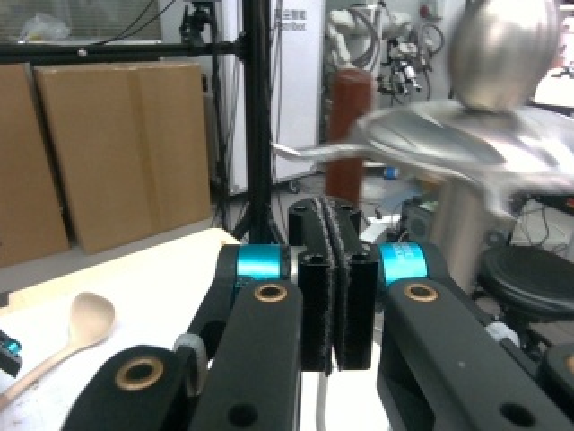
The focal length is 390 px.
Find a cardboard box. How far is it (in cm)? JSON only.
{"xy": [122, 108], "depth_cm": 187.6}
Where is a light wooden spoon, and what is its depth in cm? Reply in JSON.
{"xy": [90, 320], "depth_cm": 58.1}
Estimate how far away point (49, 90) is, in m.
1.66
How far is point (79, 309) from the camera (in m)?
0.58
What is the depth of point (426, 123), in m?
0.12
